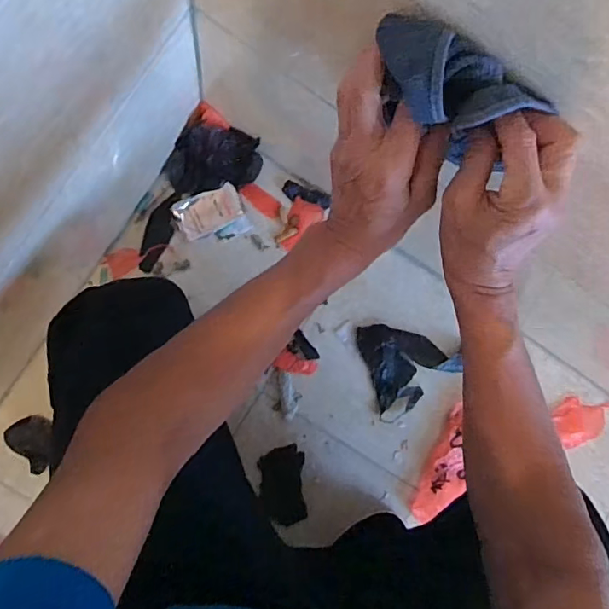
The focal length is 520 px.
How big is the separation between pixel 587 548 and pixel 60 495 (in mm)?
332

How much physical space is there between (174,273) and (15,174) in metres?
0.378

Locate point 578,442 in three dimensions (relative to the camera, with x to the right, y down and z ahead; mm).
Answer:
(429, 216, 821)

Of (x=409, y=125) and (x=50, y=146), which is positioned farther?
(x=50, y=146)

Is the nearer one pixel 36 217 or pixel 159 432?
pixel 159 432

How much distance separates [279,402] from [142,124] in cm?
41.6

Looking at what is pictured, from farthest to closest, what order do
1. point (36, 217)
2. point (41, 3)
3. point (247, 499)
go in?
point (247, 499) > point (36, 217) > point (41, 3)

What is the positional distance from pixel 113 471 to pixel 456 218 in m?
0.271

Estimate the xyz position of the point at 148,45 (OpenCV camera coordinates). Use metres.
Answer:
(-0.141, -0.235, 0.477)

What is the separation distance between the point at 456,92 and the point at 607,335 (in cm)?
64.7

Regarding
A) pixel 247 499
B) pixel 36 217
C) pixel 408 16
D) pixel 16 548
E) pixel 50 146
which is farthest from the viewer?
pixel 247 499

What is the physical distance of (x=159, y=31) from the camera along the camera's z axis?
481mm

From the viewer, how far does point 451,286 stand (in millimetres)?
384

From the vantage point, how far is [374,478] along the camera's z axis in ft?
2.575

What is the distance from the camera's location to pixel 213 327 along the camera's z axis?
362mm

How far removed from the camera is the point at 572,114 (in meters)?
0.340

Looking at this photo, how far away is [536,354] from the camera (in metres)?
0.838

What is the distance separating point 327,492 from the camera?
780mm

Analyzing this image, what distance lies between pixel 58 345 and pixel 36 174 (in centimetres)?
17.6

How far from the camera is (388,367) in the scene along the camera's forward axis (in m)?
0.796

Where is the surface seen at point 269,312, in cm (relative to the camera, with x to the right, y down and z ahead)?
(-2.5, 0.6, 37.8)

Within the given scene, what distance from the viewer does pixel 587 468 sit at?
823 mm

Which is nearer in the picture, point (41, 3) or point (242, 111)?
point (41, 3)
